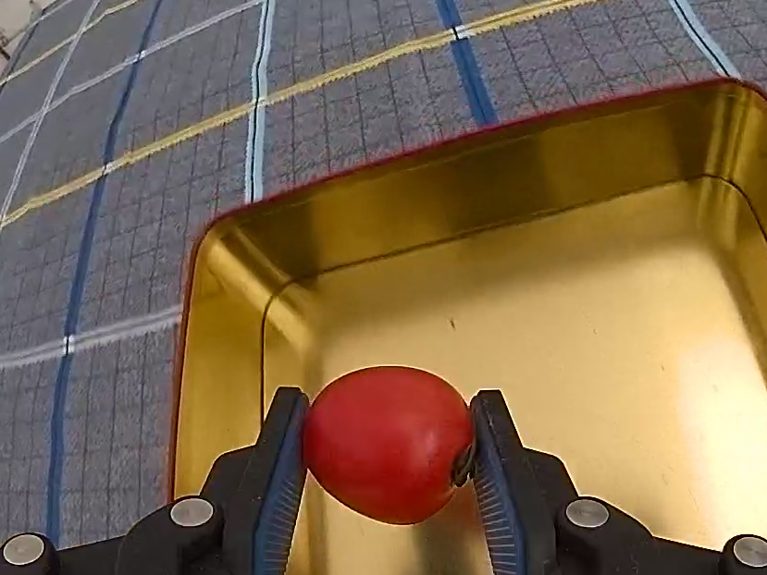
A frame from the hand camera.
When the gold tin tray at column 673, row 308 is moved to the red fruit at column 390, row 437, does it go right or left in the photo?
left
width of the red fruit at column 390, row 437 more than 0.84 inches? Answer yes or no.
Yes
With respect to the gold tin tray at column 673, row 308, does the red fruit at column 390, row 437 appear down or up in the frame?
down
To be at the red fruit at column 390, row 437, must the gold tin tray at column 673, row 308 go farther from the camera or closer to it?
closer
